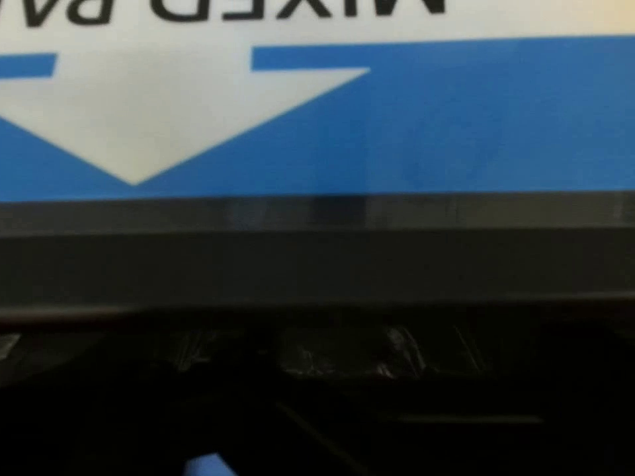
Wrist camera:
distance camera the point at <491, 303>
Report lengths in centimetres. approximately 9.2cm
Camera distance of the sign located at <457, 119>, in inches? approximately 4.2in
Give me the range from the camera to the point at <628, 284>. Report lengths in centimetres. approximately 9.1cm
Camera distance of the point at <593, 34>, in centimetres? approximately 11.2cm
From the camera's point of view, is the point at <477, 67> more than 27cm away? no
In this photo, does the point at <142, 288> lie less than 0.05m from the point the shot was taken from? no
